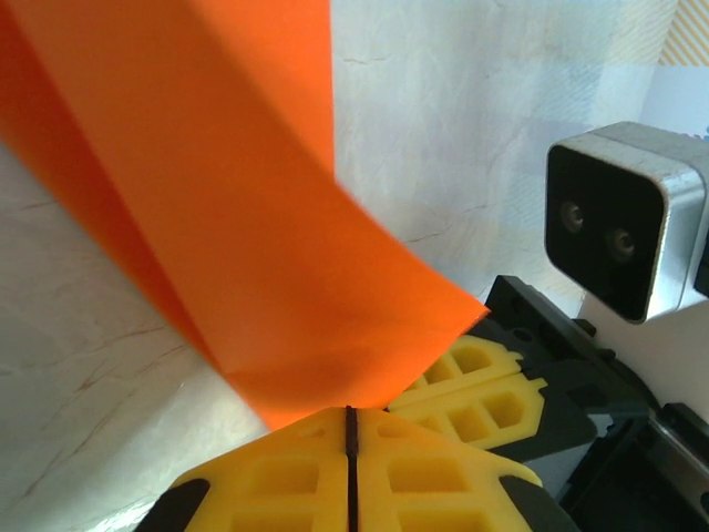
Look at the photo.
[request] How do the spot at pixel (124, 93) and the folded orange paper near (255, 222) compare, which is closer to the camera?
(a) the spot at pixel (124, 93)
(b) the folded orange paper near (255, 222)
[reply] a
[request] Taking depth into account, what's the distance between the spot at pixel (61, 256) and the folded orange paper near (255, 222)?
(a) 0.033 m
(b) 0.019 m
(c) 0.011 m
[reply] a
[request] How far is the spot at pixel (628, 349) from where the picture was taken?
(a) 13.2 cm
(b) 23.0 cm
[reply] a
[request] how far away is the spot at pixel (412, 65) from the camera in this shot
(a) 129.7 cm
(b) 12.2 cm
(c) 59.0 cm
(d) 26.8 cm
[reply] b
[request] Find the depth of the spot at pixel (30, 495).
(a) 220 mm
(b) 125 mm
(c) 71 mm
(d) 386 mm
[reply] c
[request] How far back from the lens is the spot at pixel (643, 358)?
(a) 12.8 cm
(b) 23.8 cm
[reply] a
